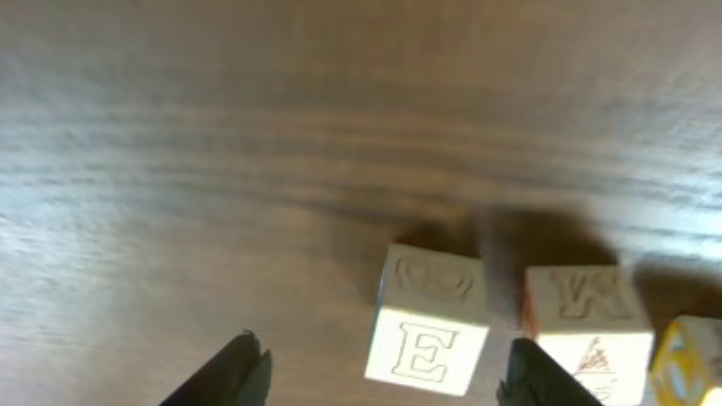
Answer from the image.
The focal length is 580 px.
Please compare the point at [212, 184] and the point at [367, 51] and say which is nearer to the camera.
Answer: The point at [367, 51]
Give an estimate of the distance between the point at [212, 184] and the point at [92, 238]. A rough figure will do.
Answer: 51 mm
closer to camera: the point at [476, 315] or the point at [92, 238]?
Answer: The point at [476, 315]
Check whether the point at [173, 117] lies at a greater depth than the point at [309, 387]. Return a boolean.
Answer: False
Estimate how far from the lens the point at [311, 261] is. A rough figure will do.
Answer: 194 mm
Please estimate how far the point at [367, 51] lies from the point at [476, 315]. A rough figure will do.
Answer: 78 mm
